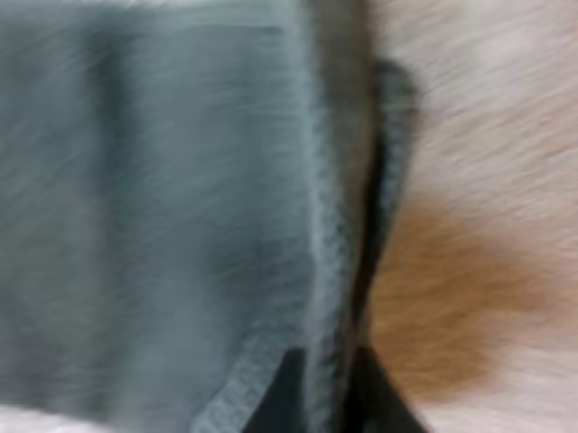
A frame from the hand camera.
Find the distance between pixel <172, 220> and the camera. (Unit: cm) Its depth is about 15.9 centimeters.
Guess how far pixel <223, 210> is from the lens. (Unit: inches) 6.1 inches from the camera.
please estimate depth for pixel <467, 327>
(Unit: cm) Close to 19.1 centimeters.
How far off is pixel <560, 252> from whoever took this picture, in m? Its depth is about 0.181 meters.
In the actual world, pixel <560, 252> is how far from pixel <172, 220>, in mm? My estimate is 125 millimeters.
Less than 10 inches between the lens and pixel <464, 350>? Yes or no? Yes.
